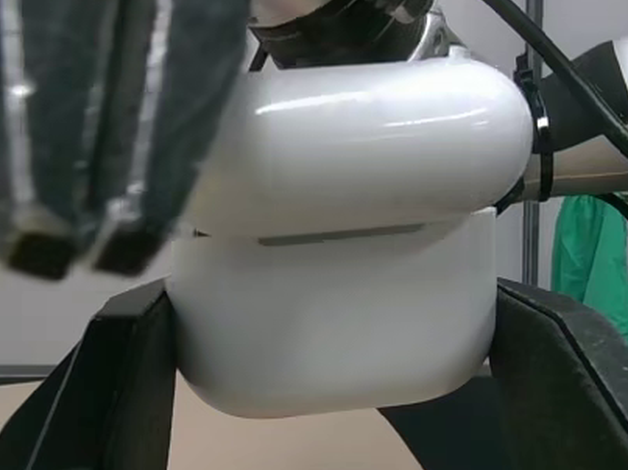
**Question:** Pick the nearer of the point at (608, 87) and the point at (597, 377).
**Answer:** the point at (597, 377)

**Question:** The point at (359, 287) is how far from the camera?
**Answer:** 8.8 cm

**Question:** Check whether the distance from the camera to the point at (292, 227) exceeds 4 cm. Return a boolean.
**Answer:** true

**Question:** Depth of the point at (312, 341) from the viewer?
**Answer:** 8.8 cm

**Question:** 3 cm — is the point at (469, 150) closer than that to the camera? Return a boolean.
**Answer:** false

